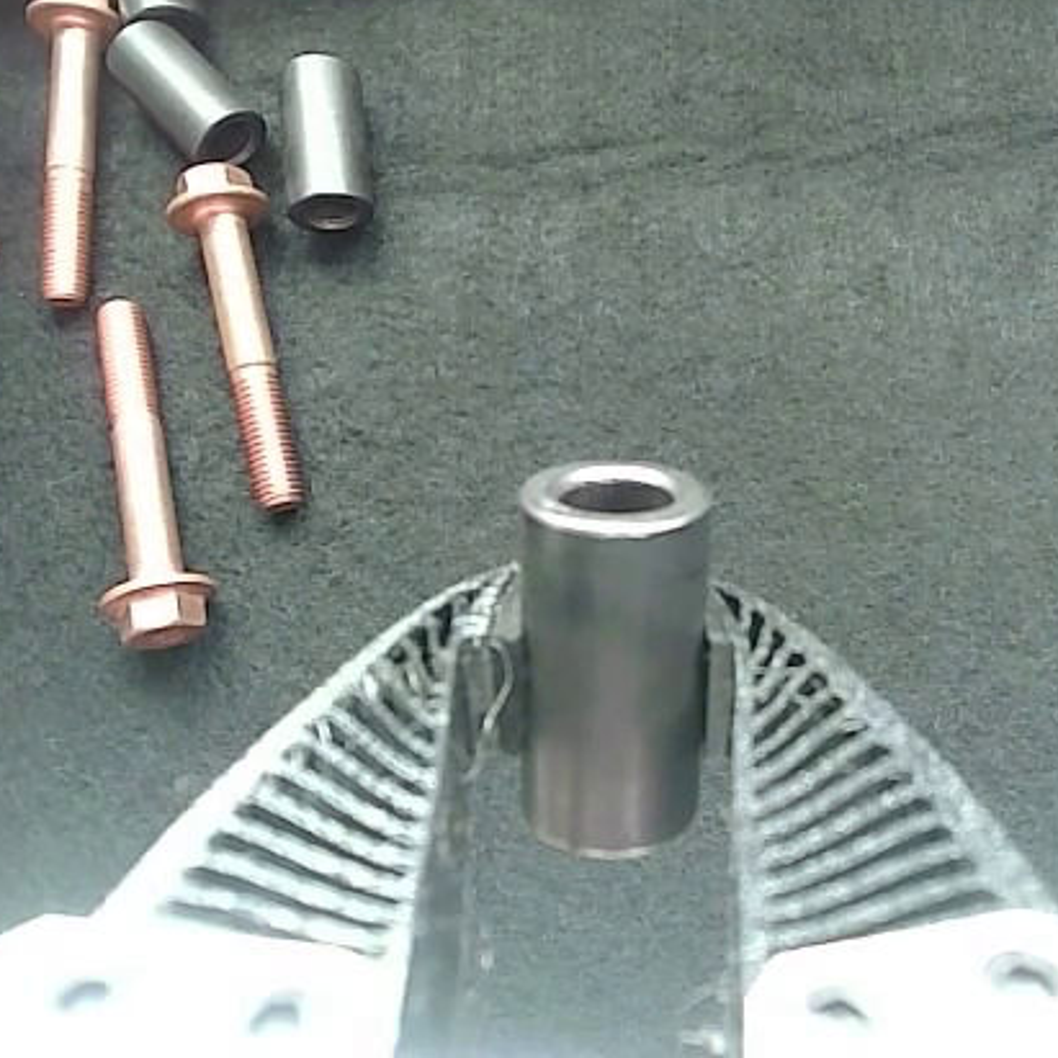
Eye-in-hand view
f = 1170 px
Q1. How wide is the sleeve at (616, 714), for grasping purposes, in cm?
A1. Maybe 1.9 centimeters.

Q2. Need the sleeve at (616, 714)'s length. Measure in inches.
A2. I make the sleeve at (616, 714) about 1.6 inches.

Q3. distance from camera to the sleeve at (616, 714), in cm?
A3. 11.4 centimeters, roughly.

